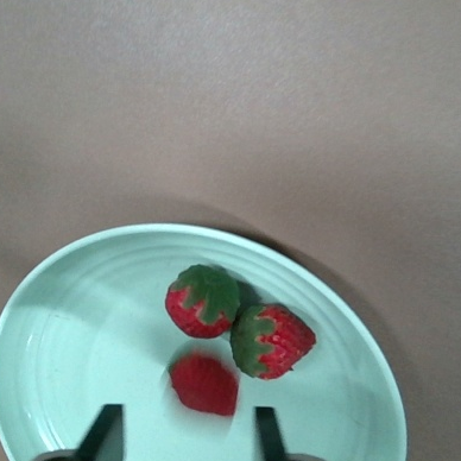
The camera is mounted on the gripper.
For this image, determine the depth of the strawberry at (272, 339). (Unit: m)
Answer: 0.184 m
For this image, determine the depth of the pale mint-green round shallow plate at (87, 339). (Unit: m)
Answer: 0.235 m
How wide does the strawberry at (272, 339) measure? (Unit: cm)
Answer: 2.9 cm
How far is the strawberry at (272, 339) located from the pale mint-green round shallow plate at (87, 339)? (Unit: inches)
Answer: 4.0 in
